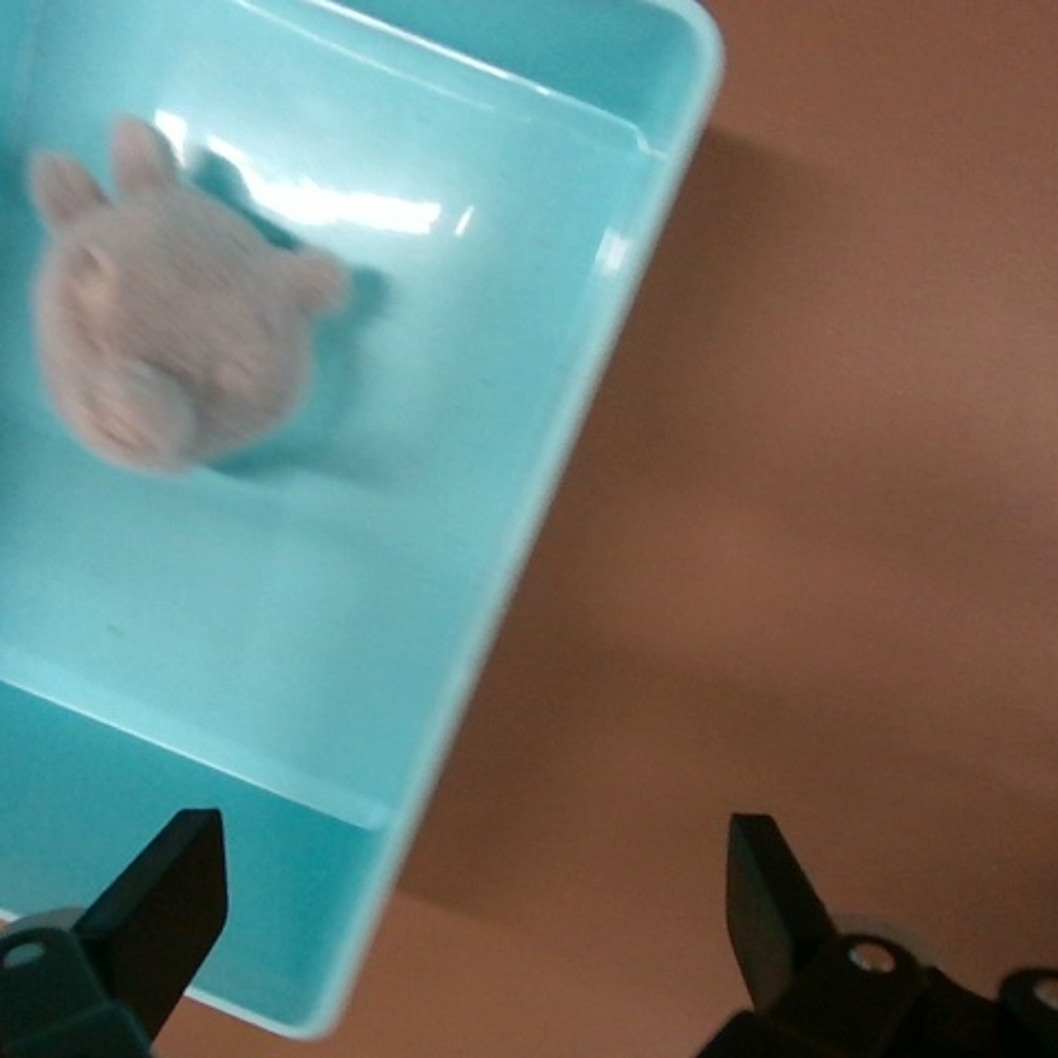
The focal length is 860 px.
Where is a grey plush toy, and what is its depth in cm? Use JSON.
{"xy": [170, 342], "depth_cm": 24.9}
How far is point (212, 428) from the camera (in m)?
0.259
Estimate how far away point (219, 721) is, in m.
0.365
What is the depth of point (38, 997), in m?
0.098
